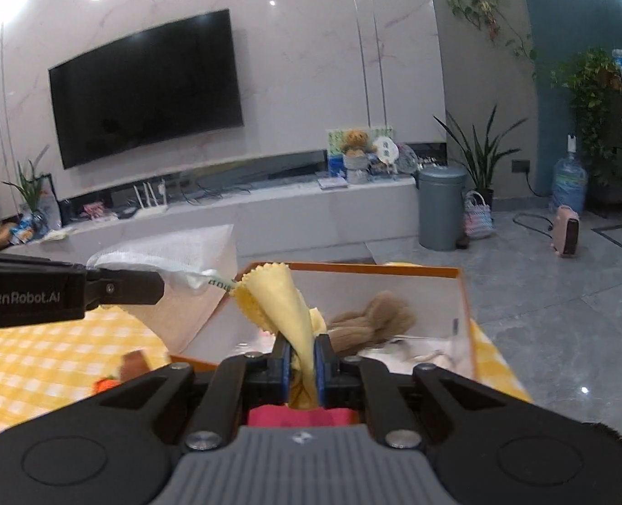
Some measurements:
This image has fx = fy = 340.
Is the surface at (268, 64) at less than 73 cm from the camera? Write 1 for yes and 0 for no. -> 0
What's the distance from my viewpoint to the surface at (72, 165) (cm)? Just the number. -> 170.5
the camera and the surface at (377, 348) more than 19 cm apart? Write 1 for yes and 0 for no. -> 1
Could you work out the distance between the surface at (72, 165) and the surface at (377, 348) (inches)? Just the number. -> 85.0
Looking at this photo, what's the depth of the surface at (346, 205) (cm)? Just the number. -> 178.5
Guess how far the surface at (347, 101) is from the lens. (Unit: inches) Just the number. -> 71.3
